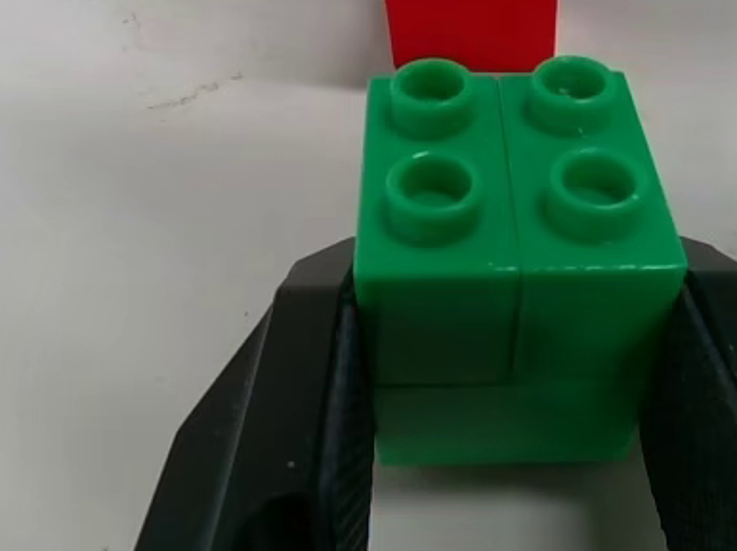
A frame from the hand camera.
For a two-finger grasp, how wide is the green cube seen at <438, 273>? 16 mm.
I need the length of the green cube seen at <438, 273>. 39 mm.
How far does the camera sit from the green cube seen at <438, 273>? 73 mm.
